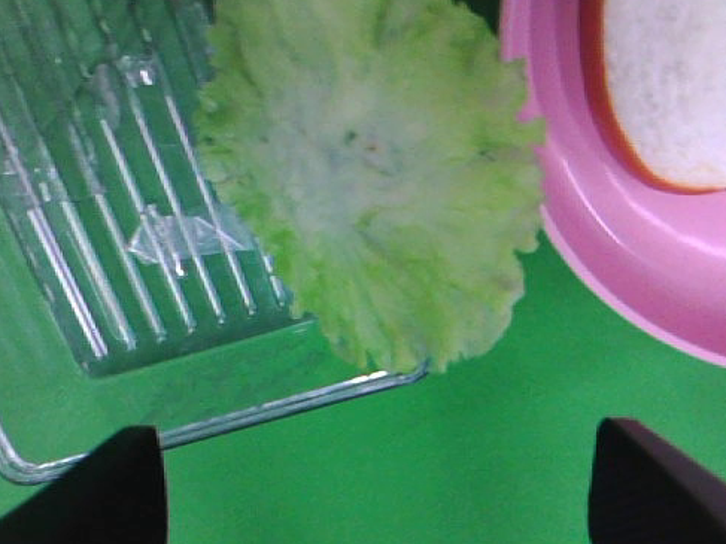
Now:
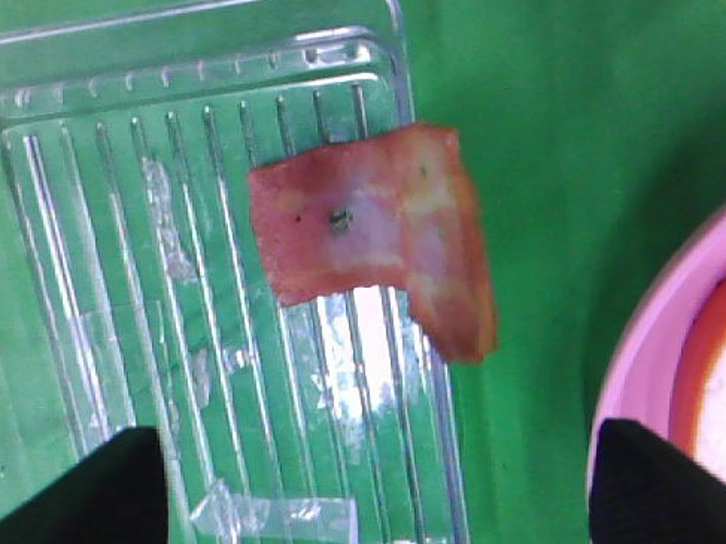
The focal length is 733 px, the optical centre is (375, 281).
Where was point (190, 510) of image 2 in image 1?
[126, 242]
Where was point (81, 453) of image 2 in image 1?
[2, 205]
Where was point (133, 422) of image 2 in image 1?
[50, 161]
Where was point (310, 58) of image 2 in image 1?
out of view
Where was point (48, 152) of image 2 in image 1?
out of view
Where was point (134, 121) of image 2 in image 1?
out of view
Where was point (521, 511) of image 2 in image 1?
hidden
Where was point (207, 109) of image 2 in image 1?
out of view
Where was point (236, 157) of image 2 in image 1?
out of view
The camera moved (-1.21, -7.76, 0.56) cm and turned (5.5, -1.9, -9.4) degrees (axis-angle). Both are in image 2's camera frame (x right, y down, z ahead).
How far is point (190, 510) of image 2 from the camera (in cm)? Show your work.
Same point in image 1: (126, 242)
Lens distortion: small
Without the rotation = (126, 242) rotated by (-5.5, 1.9, 9.4) degrees = (157, 275)
Parallax in y = 275 − 510 = -235 px
Pixels from centre = 275 − 281 = -6 px
Depth = (focal length × move down − pixels from centre × move ahead) ÷ parallax = (733 × (-7.76) − (-6) × 0.56) ÷ (-235) = (-5688.08 − (-3.36)) ÷ (-235) = -5684.72 ÷ (-235) = 24.2 cm
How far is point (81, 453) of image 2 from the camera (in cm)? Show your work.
Same point in image 1: (2, 205)
Lens distortion: small
Without the rotation = (2, 205) rotated by (-5.5, 1.9, 9.4) degrees = (46, 220)
Parallax in y = 220 − 453 = -233 px
Pixels from centre = 220 − 281 = -61 px
Depth = (focal length × move down − pixels from centre × move ahead) ÷ parallax = (733 × (-7.76) − (-61) × 0.56) ÷ (-233) = (-5688.08 − (-34.16)) ÷ (-233) = -5653.92 ÷ (-233) = 24.3 cm
